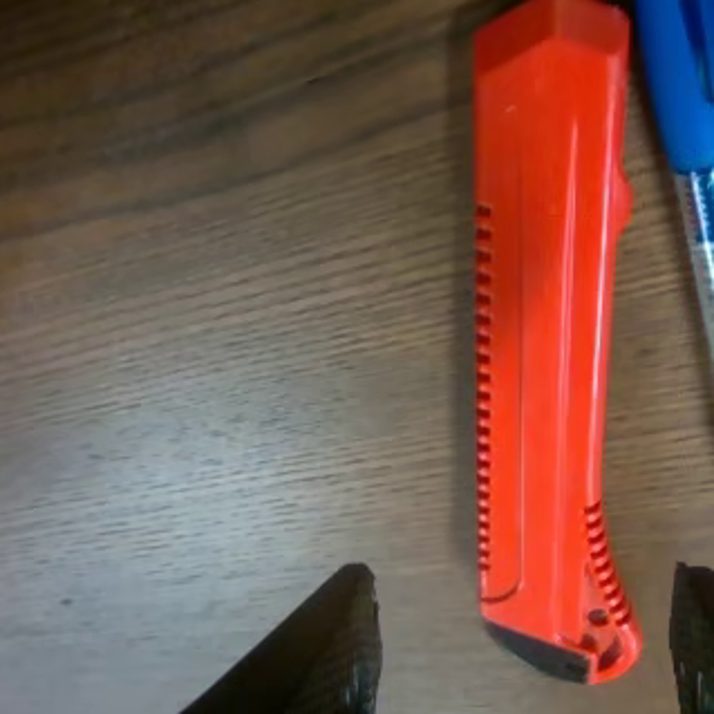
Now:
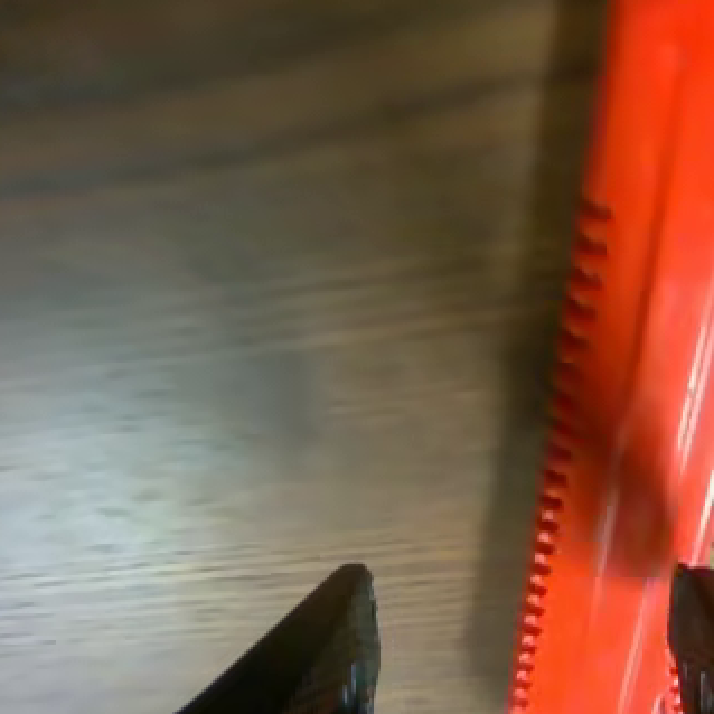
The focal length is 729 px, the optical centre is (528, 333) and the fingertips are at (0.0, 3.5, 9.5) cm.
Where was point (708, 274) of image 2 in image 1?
[559, 249]
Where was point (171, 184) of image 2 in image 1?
[227, 195]
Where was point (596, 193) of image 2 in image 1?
[480, 198]
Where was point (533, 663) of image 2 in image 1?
[488, 548]
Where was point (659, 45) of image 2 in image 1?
[502, 104]
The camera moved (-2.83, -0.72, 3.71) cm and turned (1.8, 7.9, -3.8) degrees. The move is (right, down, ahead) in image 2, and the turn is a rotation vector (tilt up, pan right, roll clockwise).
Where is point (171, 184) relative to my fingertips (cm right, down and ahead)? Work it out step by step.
In image 1: (227, 195)
Lens distortion: small
With the camera's turn undone = (227, 195) rotated by (-1.8, -7.9, 3.8) degrees = (114, 186)
Parallax in x = 114 − 171 = -57 px
Pixels from centre = 114 − 528 = -414 px
Depth = (focal length × move right − pixels from centre × move ahead) / parallax = (729 × (-2.83) − (-414) × 3.71) / (-57) = (-2063.07 − (-1535.94)) / (-57) = -527.13 / (-57) = 9.2 cm
Right of the camera = (x − centre x) × depth / focal length = (171 − 528) × 9.2 / 729 = -4.5 cm
Down from the camera = (y − centre y) × depth / focal length = (184 − 333) × 9.2 / 729 = -1.9 cm
From the fingertips = (right, down, depth) − fingertips = (-4.5, -1.9, 9.2) − (0.0, 3.5, 9.5) = (-4.5, -5.4, -0.3) cm
Between the fingers? no
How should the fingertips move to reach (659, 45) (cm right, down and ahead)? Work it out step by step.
In image 1: (502, 104)
Lens distortion: small
With the camera's turn undone = (502, 104) rotated by (-1.8, -7.9, 3.8) degrees = (416, 122)
Parallax in x = 416 − 659 = -243 px
Pixels from centre = 416 − 528 = -112 px
Depth = (focal length × move right − pixels from centre × move ahead) / parallax = (729 × (-2.83) − (-112) × 3.71) / (-243) = (-2063.07 − (-415.52)) / (-243) = -1647.55 / (-243) = 6.8 cm
Right of the camera = (x − centre x) × depth / focal length = (659 − 528) × 6.8 / 729 = 1.2 cm
Down from the camera = (y − centre y) × depth / focal length = (45 − 333) × 6.8 / 729 = -2.7 cm
From the fingertips = (right, down, depth) − fingertips = (1.2, -2.7, 6.8) − (0.0, 3.5, 9.5) = (1.2, -6.2, -2.7) cm
Between the fingers? no
